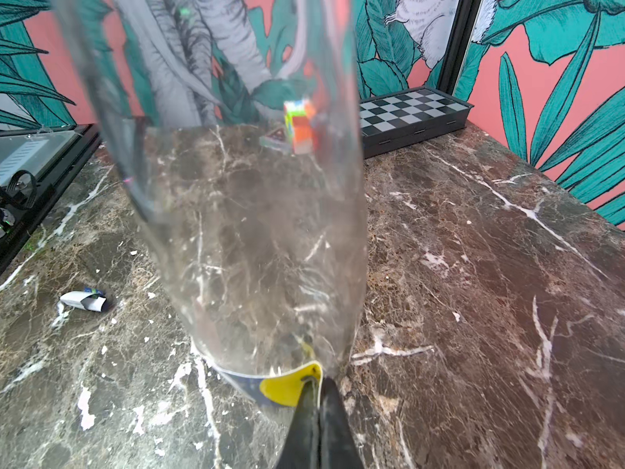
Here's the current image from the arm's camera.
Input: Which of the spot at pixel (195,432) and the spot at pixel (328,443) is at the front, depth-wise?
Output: The spot at pixel (328,443)
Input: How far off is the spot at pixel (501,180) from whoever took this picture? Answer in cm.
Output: 38.2 centimeters
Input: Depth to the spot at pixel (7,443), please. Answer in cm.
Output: 18.1 centimeters
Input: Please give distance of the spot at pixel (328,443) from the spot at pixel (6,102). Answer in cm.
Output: 76.2 centimeters
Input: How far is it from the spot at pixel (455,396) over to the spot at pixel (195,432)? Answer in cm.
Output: 19.2 centimeters
